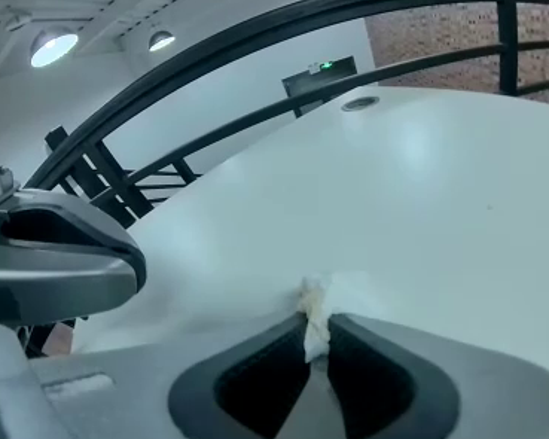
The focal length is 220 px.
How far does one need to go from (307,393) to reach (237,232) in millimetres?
145

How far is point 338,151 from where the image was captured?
0.242m

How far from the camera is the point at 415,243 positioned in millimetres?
120

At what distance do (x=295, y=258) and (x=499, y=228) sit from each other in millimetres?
136

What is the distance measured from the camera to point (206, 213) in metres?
0.267

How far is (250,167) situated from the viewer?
0.309m

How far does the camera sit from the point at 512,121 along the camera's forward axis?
5.63 inches

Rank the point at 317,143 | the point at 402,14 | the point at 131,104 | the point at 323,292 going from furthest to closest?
the point at 402,14
the point at 131,104
the point at 317,143
the point at 323,292

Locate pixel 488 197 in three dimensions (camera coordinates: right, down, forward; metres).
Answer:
(0.145, -0.013, 0.112)

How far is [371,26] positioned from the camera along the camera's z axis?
146.32 inches

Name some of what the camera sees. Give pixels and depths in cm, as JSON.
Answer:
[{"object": "tissue", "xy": [316, 302], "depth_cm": 10.6}]

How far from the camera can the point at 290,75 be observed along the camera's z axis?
481.7 cm

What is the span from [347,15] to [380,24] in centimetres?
497.1

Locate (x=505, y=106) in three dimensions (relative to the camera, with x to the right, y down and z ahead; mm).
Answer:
(270, -135, 163)

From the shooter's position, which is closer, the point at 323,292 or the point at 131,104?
the point at 323,292

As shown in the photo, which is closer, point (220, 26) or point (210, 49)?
point (210, 49)

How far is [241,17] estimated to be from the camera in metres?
3.627

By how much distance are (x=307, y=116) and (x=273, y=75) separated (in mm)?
5269
